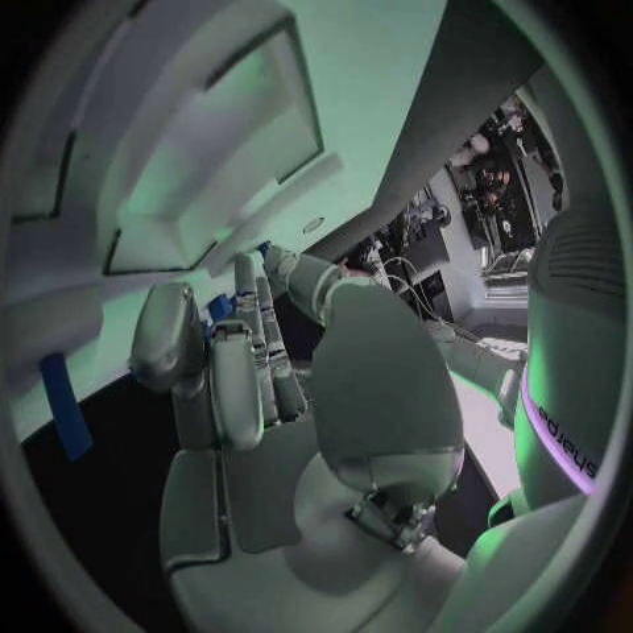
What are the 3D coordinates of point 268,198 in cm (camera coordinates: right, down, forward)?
(-2.5, -5.3, 9.0)

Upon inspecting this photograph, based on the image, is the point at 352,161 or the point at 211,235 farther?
the point at 352,161

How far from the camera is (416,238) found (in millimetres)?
1324

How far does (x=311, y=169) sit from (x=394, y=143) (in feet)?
0.244

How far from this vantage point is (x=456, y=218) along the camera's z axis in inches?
84.42

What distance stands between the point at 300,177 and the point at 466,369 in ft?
1.726

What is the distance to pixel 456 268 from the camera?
7.725ft

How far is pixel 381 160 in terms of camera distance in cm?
11.9

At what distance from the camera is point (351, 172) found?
11.4 centimetres

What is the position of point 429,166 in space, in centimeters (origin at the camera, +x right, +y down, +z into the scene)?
(17.0, -17.4, 19.1)

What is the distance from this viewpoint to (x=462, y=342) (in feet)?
1.260

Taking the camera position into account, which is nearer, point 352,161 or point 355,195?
point 352,161

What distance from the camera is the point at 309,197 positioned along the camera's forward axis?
109mm

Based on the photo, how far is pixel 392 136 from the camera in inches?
3.59

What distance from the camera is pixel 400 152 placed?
0.397 ft

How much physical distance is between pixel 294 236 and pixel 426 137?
0.494 feet

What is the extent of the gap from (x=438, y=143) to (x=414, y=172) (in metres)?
0.059

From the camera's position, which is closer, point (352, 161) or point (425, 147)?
point (352, 161)

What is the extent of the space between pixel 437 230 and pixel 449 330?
1.211m

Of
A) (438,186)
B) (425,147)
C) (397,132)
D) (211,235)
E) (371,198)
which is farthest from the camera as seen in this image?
(438,186)

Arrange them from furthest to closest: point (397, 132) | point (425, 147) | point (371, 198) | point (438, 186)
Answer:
point (438, 186) > point (371, 198) > point (425, 147) > point (397, 132)

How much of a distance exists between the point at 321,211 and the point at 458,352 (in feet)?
1.577

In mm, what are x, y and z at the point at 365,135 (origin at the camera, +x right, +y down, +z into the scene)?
(31, -84, 80)
